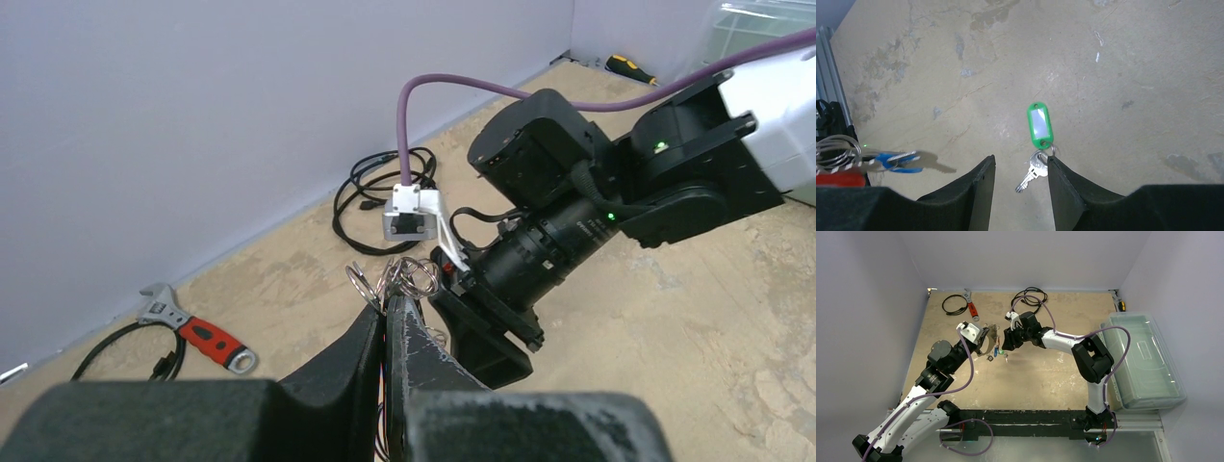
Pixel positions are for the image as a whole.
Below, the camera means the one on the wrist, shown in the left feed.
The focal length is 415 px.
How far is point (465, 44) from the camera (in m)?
0.752
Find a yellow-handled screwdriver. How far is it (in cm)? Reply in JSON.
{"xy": [631, 67], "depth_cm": 79.8}
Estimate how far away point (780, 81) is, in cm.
21.4
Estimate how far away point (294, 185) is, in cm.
70.1
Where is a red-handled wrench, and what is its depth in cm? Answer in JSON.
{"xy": [207, 342], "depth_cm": 52.6}
